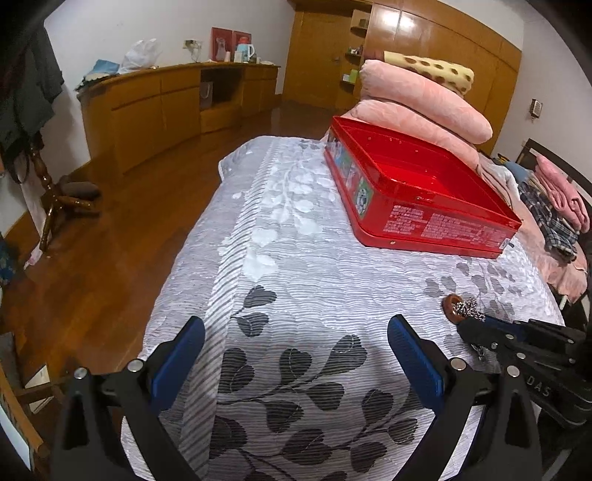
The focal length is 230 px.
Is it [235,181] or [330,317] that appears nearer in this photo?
[330,317]

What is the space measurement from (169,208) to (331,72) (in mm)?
3352

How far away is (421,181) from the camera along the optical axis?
352mm

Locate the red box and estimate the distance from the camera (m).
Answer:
(426, 207), 0.169 m

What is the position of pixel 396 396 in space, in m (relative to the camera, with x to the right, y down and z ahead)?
(0.061, 0.089, 0.109)

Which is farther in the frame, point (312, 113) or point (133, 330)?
point (312, 113)

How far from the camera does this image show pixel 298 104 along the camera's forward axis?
306.6 cm

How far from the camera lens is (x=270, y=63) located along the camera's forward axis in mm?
1890

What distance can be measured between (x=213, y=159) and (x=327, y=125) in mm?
1551

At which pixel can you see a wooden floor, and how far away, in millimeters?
[111,222], 840 millimeters

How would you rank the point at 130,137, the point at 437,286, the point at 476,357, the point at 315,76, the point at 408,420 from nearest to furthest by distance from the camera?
the point at 408,420
the point at 476,357
the point at 437,286
the point at 130,137
the point at 315,76

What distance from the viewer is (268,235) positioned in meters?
0.188

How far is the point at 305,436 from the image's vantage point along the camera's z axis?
0.089 m

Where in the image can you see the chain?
[467,309]

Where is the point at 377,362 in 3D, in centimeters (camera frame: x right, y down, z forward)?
(5.1, 7.0, 12.5)

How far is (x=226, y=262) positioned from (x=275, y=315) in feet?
0.182

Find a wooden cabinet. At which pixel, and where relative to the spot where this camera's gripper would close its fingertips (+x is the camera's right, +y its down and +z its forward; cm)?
(167, 100), offset (-82.9, -100.6, 90.9)

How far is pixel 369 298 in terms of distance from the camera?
160 mm

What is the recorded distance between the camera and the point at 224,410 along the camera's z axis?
0.092 metres

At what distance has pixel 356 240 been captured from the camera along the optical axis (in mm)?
205

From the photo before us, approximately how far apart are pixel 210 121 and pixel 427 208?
1870 mm
